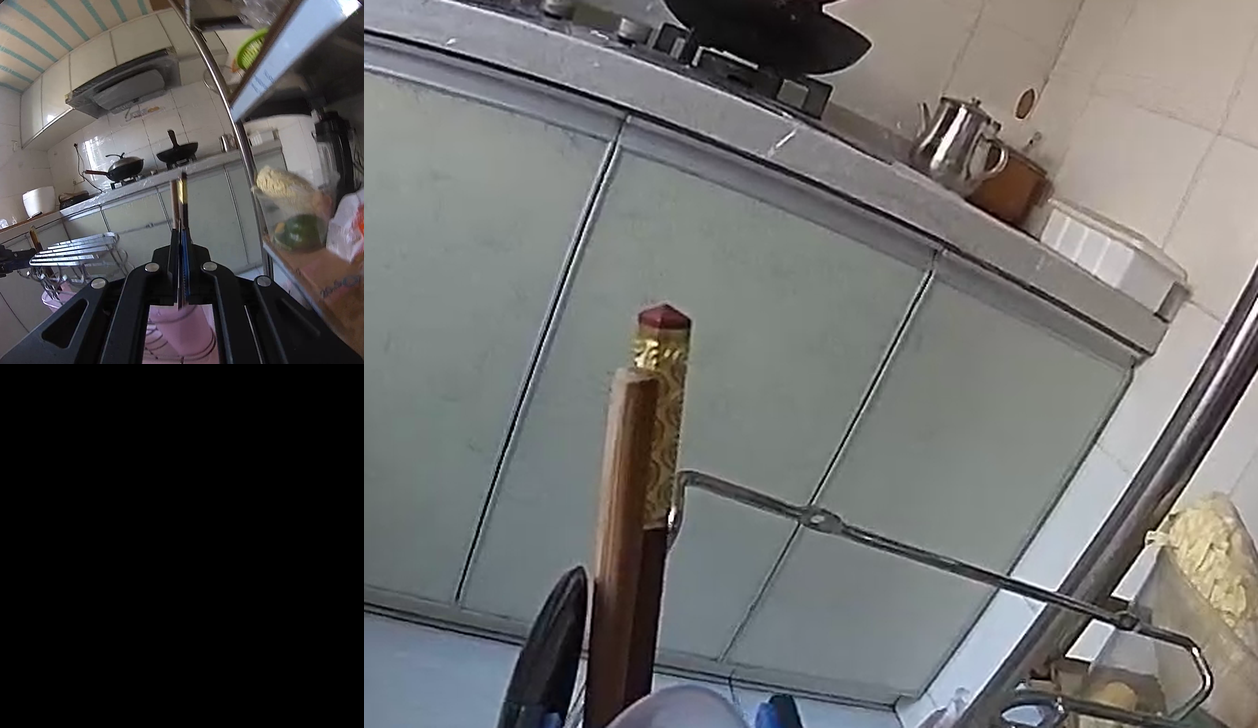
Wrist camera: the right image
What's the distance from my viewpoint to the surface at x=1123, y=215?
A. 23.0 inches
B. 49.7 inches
B
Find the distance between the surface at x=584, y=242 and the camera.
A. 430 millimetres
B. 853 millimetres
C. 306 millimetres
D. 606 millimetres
B
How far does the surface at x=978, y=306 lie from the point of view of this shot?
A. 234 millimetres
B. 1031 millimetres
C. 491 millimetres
B
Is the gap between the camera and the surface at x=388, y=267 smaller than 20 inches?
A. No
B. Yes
A
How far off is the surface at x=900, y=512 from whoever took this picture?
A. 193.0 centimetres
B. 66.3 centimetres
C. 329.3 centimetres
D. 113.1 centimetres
D
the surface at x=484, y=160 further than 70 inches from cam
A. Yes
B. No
B
